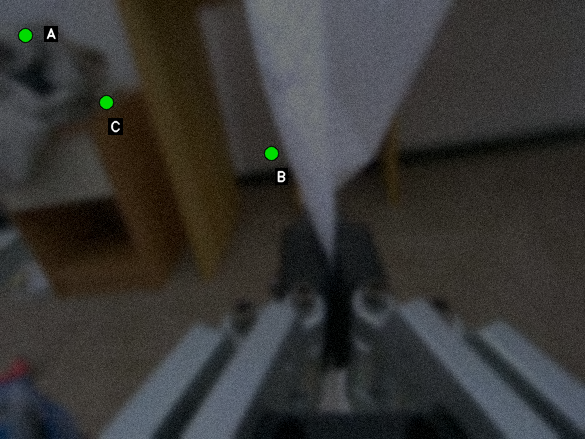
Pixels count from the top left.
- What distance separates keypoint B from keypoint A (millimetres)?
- 809 mm
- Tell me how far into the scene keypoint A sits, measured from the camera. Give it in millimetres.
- 730 mm
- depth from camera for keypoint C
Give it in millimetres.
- 837 mm
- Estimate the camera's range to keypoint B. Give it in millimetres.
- 1298 mm
